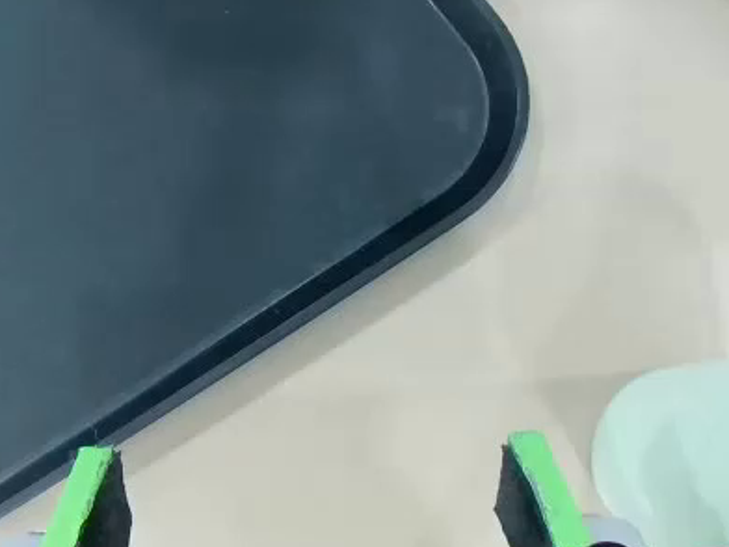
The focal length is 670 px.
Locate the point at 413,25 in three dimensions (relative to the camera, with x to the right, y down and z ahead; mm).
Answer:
(21, -102, 264)

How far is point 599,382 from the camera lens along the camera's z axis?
25.0 cm

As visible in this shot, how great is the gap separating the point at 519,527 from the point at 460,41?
20.2 cm

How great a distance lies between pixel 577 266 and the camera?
25.5cm

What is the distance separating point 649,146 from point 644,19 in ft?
0.195

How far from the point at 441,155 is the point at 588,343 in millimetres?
92

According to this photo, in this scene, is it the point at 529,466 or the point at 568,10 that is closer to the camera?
the point at 529,466

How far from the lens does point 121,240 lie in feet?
0.846

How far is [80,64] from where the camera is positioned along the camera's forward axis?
26.8 cm

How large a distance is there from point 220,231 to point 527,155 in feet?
0.409

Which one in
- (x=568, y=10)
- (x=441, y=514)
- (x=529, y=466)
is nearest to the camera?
(x=529, y=466)

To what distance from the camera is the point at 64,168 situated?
26.2 cm

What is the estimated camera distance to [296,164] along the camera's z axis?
0.259 m

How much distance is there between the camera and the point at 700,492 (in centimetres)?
13.8

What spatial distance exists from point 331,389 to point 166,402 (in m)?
0.063

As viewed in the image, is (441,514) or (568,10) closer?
(441,514)

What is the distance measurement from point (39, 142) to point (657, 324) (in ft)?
0.880

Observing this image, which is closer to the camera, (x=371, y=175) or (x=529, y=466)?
(x=529, y=466)

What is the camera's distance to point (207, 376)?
24.1 centimetres

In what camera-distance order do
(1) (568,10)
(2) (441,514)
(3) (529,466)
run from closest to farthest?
1. (3) (529,466)
2. (2) (441,514)
3. (1) (568,10)

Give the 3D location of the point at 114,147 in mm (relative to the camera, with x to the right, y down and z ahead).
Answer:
(-103, -52, 263)

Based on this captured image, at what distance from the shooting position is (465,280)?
0.839ft

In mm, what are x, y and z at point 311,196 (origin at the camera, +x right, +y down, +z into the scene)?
(-20, -30, 257)
